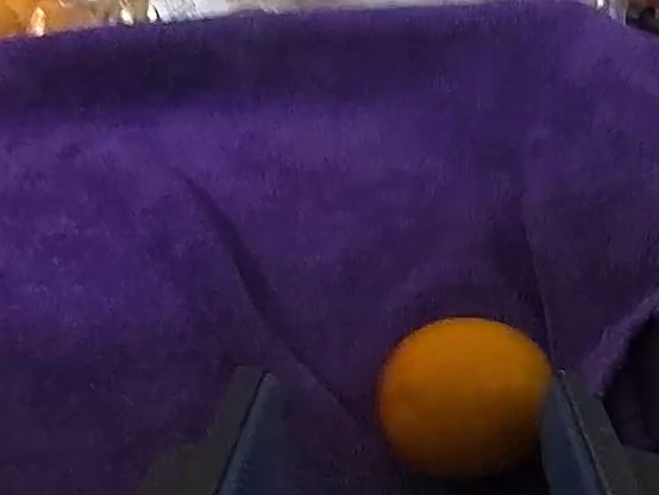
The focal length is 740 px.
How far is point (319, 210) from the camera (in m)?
0.21
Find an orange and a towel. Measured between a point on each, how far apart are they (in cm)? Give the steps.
Orange: at (459, 392), depth ≈ 12.9 cm
Towel: at (24, 257), depth ≈ 20.1 cm
Offset in the image plane ≈ 12.7 cm
Depth offset = 20.1 − 12.9 = 7.2 cm
Distance = √(offset in the image plane² + depth offset²) = √(12.7² + 7.2²) = 14.6 cm
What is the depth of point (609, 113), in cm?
19.4
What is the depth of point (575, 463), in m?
0.09
